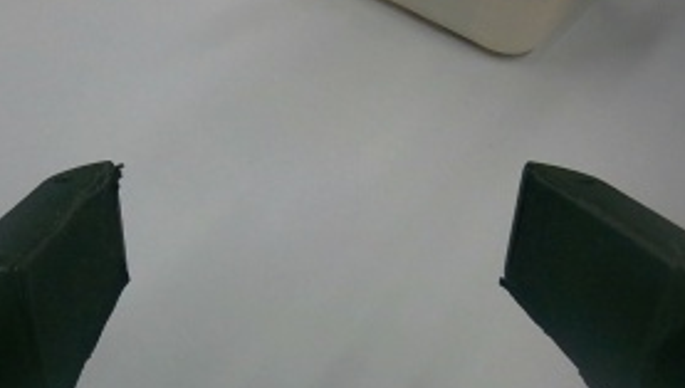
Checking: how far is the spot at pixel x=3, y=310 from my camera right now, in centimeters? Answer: 6.7cm
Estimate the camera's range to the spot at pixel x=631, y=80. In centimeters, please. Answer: 33.9cm
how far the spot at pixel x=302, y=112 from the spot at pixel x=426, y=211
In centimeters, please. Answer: 8.5cm
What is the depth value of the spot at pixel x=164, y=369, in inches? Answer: 7.4in
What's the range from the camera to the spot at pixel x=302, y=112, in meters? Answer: 0.287m
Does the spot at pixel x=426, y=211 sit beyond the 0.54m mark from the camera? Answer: No
